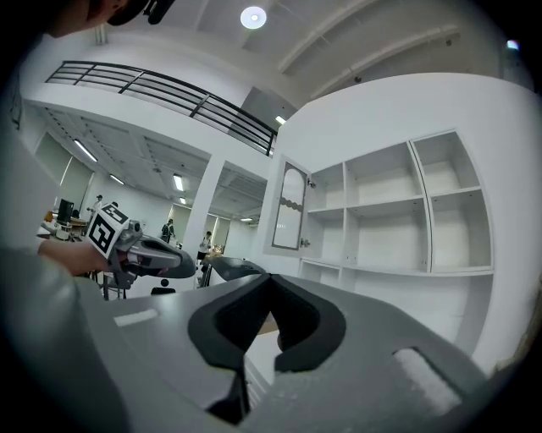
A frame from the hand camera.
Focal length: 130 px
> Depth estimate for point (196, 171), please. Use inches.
97.7 inches
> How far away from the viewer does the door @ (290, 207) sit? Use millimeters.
787 millimeters
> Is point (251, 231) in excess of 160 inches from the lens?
yes
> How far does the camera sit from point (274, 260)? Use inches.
52.8 inches
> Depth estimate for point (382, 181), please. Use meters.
0.679 meters
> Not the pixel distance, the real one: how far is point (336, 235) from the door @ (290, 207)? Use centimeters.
41.6 centimeters
